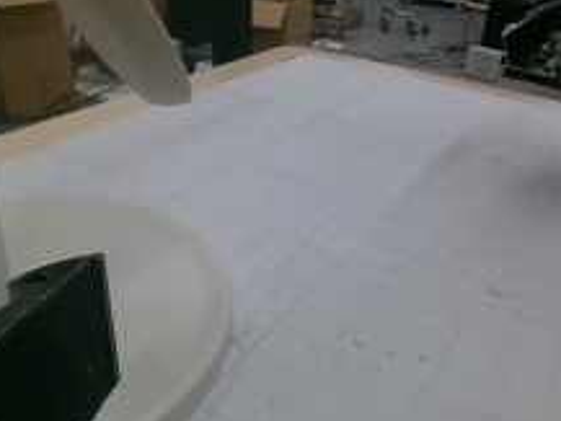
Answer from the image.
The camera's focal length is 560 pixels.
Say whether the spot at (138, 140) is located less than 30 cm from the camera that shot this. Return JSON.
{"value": false}
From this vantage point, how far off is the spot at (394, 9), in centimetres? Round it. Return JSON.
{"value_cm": 391}
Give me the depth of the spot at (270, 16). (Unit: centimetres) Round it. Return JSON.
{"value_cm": 254}
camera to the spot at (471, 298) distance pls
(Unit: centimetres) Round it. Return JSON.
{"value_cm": 30}
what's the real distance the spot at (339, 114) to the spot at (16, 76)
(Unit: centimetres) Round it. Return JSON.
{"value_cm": 179}
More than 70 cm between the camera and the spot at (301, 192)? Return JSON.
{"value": false}
